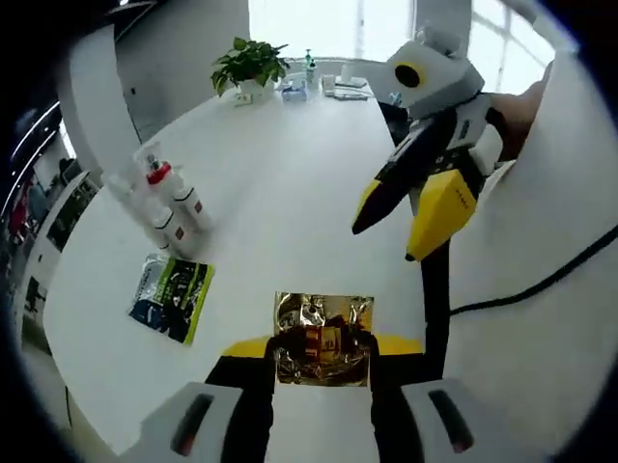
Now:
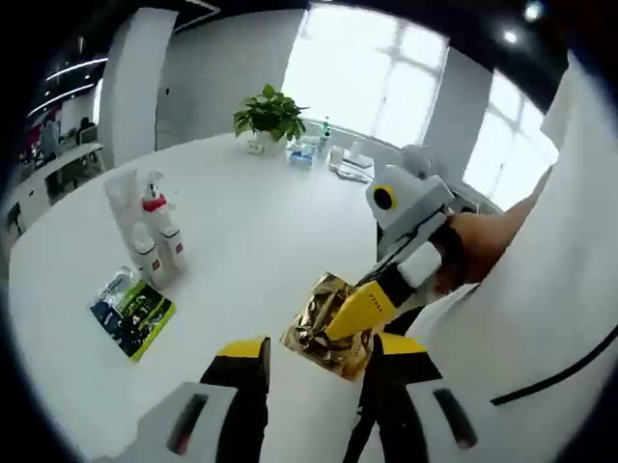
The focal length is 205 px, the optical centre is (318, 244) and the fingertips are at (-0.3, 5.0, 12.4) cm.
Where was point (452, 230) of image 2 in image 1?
[494, 109]
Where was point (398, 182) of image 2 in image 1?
[423, 59]
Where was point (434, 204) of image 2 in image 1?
[473, 85]
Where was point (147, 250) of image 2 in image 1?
[165, 221]
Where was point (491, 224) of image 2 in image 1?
[516, 102]
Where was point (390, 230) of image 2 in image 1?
[416, 109]
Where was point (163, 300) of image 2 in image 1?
[198, 266]
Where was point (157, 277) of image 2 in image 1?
[185, 246]
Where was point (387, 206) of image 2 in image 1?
[414, 84]
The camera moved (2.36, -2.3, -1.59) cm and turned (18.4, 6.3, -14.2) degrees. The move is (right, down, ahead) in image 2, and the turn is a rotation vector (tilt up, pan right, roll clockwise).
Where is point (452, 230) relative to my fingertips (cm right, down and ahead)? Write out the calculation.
Match in image 1: (494, 109)
Lens distortion: too large to triangulate
Estimated depth ≈ 14.4 cm
Right of the camera ≈ 11.2 cm
Down from the camera ≈ -1.2 cm
From the fingertips = (right, down, depth) - fingertips = (11.2, -1.2, 14.4) - (-0.3, 5.0, 12.4) = (11.5, -6.2, 2.0) cm
Between the fingers? no
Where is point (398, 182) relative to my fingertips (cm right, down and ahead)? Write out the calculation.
Match in image 1: (423, 59)
Lens distortion: too large to triangulate
Estimated depth ≈ 16.8 cm
Right of the camera ≈ 7.2 cm
Down from the camera ≈ -5.5 cm
From the fingertips = (right, down, depth) - fingertips = (7.2, -5.5, 16.8) - (-0.3, 5.0, 12.4) = (7.5, -10.5, 4.4) cm
Between the fingers? no
